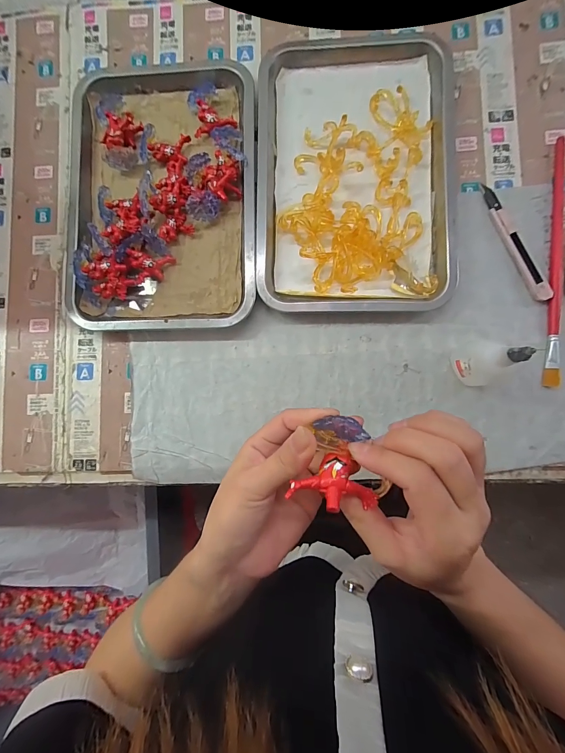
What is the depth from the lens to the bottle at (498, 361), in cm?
29.4
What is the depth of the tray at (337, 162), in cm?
35.3
